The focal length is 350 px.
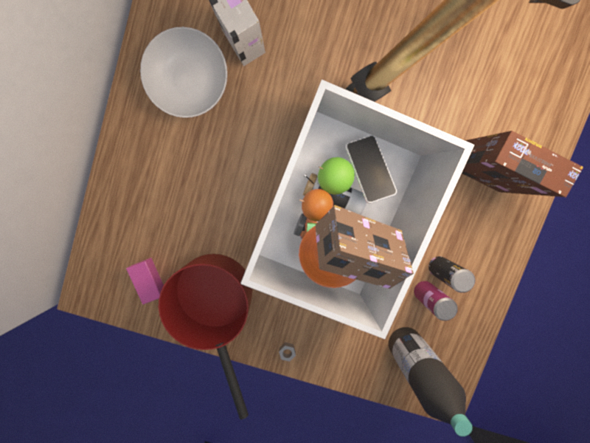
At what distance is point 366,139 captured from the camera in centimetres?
75.3

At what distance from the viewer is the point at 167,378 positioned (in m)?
1.560

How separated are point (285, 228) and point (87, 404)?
1419mm

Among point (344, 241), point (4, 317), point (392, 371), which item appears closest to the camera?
point (344, 241)

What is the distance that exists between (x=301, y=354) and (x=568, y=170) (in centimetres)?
71.4

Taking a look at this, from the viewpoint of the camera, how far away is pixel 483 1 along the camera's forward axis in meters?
0.401

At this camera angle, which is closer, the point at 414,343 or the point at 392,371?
the point at 414,343

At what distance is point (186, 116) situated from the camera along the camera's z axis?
2.568ft

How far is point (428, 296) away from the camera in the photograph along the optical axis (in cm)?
80.1

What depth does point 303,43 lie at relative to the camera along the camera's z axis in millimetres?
810

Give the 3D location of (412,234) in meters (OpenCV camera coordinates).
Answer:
(0.242, 0.027, 0.710)

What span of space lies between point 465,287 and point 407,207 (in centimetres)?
21.3

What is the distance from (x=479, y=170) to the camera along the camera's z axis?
0.753 m

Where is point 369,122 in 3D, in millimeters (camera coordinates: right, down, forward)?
(158, -207, 727)

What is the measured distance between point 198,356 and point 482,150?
1.393 m

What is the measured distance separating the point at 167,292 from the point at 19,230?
31.7 centimetres

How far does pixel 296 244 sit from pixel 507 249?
53.9 cm

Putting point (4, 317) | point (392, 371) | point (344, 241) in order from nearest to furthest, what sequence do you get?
point (344, 241), point (4, 317), point (392, 371)

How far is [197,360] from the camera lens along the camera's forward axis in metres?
1.551

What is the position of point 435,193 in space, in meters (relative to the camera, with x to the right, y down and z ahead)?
(0.276, -0.054, 0.679)

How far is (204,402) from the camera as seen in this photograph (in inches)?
62.10
